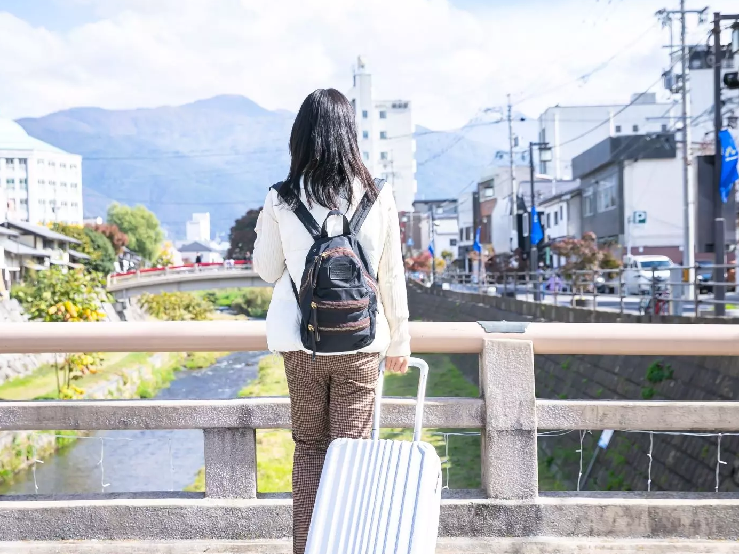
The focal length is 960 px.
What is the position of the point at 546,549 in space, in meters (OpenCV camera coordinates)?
(0.77, 1.18, 4.13)

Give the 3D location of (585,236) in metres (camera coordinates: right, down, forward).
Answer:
(8.70, -1.64, 38.59)

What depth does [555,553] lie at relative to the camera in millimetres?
4120

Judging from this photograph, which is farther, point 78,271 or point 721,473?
point 78,271

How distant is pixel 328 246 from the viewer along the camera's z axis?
3.38m

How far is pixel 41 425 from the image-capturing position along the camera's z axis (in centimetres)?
424

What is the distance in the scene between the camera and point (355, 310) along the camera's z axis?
3.34m

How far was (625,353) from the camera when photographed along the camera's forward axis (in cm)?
449

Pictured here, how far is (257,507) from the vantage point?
424 centimetres

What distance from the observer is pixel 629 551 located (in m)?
4.13

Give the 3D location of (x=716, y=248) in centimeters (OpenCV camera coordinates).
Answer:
(677, -55, 1864)

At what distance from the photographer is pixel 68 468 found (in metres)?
21.3

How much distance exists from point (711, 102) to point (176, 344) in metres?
42.2

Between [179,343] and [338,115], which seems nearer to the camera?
[338,115]

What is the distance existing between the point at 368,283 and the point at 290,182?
1.64 ft

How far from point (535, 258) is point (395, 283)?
40.9 meters

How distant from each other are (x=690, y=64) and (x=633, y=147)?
5353 millimetres

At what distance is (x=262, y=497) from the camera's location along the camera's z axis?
4.35 meters

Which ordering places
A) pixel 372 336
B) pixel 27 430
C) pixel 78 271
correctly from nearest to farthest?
pixel 372 336
pixel 27 430
pixel 78 271

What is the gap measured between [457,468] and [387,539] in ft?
43.0

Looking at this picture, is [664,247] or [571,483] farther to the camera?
[664,247]

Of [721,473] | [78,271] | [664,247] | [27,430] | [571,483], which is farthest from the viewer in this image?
[664,247]

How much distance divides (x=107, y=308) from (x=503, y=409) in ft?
155
